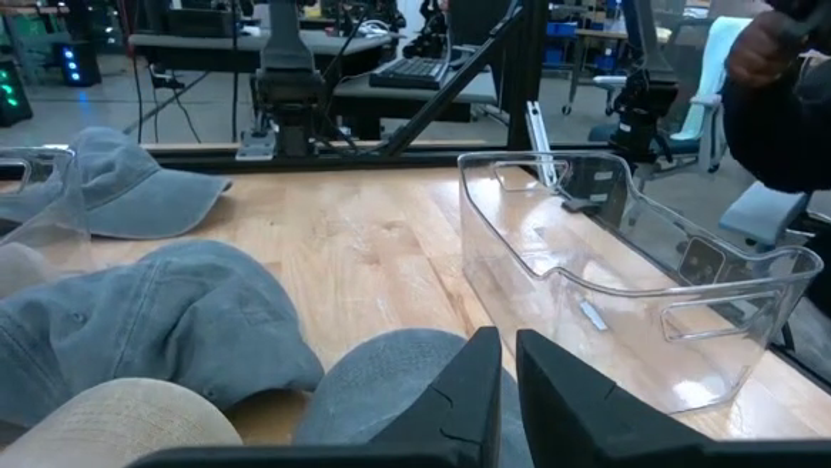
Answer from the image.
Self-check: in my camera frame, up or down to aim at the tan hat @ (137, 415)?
Down
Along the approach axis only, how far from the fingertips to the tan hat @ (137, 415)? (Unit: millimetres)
About 76 mm
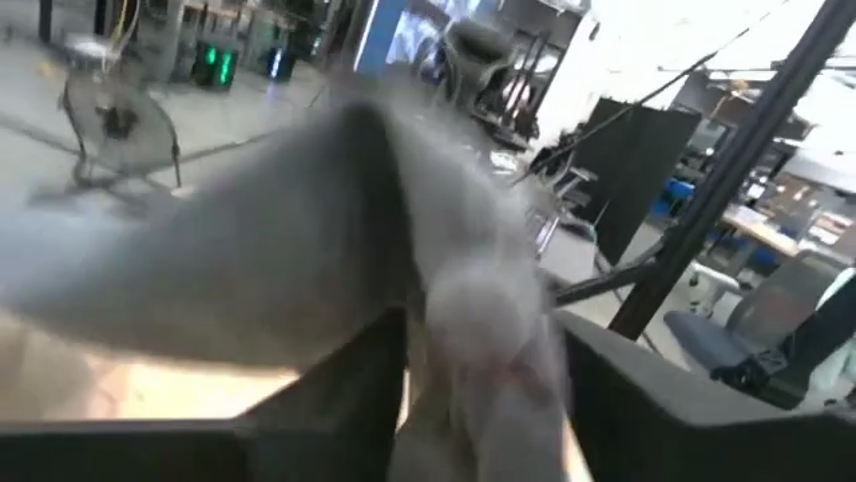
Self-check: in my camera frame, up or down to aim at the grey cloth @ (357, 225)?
Up
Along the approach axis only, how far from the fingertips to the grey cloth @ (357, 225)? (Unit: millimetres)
About 12 mm
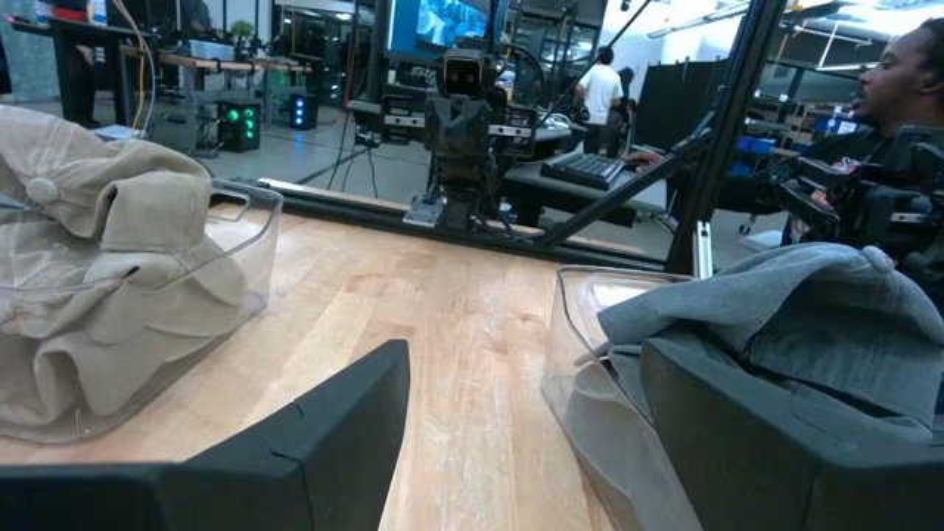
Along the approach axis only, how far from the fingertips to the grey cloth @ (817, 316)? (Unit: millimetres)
About 165 mm
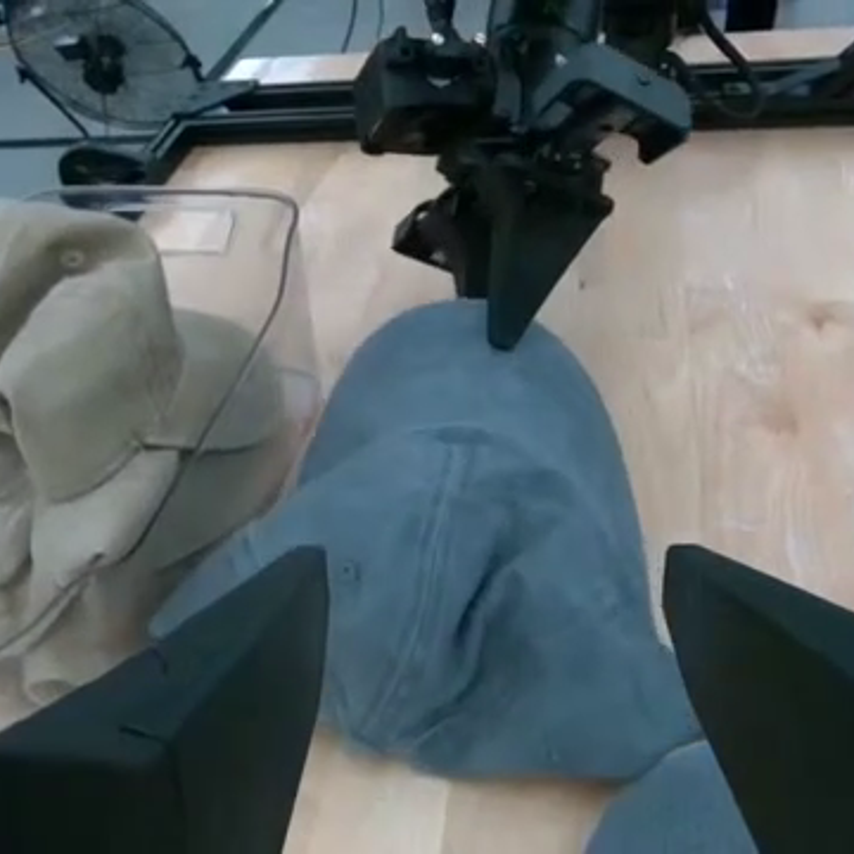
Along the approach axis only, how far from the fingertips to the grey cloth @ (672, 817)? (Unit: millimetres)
About 95 mm
